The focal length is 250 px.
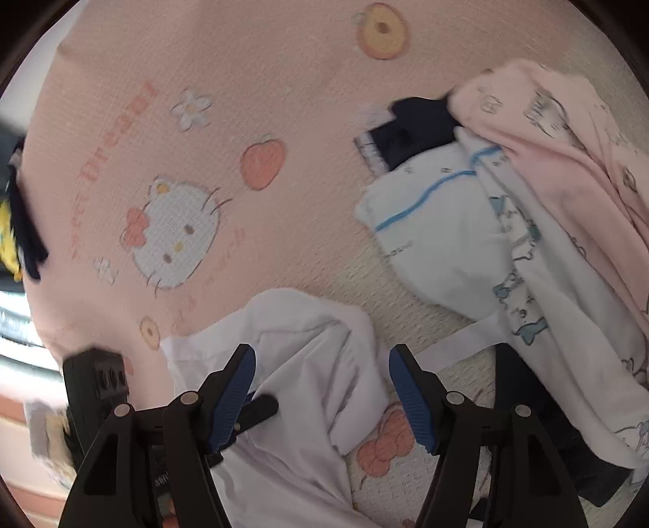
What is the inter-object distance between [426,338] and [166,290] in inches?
13.85

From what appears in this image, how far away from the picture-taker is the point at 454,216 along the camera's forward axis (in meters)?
0.123

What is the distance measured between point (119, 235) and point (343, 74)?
373 millimetres

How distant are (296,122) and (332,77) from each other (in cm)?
7.5

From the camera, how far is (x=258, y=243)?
0.837 feet

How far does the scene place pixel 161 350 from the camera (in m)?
0.341

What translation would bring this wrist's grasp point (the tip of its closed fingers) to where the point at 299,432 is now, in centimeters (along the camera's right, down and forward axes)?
(-1.7, 6.7, 1.8)

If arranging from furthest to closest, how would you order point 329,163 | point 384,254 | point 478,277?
1. point 329,163
2. point 384,254
3. point 478,277

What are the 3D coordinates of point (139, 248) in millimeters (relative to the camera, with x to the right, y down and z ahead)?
(-269, -46, 295)

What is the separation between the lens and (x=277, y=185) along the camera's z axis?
0.262 meters

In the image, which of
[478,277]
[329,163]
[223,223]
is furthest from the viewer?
[223,223]

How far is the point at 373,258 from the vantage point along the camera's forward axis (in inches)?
6.81

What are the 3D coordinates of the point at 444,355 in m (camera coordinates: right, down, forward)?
(0.074, 0.046, 0.134)

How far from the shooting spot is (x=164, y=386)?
333mm

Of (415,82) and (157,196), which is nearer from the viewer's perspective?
(415,82)

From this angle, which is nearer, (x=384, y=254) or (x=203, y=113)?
(x=384, y=254)

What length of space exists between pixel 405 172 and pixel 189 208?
0.276m

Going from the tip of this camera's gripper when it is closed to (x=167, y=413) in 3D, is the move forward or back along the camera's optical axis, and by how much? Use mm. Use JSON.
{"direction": "back", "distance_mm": 67}

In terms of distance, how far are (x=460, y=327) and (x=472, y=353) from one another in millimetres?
18

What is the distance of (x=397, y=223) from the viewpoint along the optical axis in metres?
0.151

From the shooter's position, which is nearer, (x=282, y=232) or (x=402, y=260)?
(x=402, y=260)

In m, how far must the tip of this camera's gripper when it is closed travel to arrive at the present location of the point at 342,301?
0.056

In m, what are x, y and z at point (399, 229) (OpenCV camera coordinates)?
(0.048, -0.031, 0.151)

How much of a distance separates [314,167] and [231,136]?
0.126 m

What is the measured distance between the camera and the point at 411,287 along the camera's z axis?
150 millimetres

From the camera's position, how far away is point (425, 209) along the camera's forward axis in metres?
0.136

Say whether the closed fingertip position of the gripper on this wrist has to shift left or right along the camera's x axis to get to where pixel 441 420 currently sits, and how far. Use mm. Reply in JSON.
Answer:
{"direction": "right", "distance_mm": 38}
